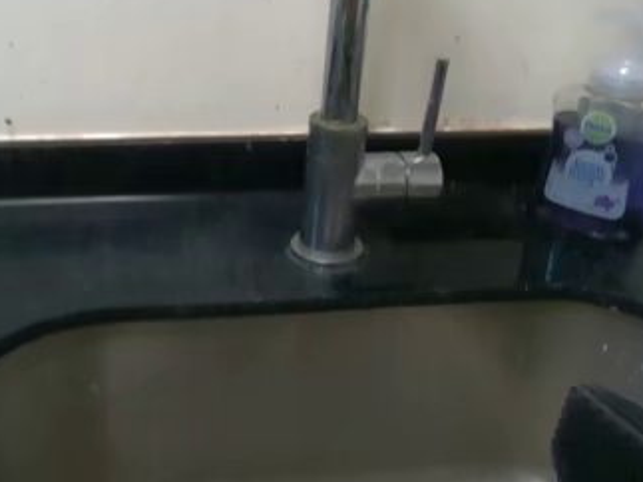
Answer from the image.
Input: How should I move, left or right, to get my gripper in line with the soap bottle at [602, 140]?
A) left
B) right
Output: B
Input: How far ahead along the tool axis is the faucet at [353, 32] from the TCP?
A) 31 cm
B) 63 cm
Output: A
Input: The faucet at [353, 32] on the left side of the tool?
A) Yes
B) No
Output: B
Input: How much further along its pointing direction must the tool tip go to reach the level of the soap bottle at [602, 140]?
A) 35 cm
B) 17 cm
Output: A
